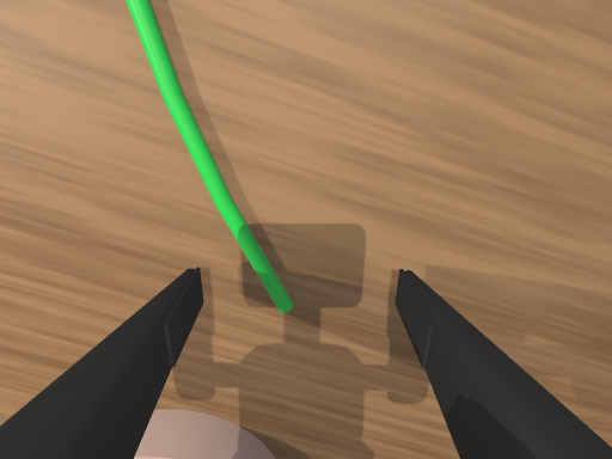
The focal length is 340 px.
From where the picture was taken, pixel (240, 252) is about 138 mm away.
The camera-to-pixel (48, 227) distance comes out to 136 mm.
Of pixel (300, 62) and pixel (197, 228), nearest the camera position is pixel (300, 62).
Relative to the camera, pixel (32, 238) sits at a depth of 138 mm.
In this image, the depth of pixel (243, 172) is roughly 125 mm.
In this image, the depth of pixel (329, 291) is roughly 144 mm.
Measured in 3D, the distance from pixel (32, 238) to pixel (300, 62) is 125 mm.
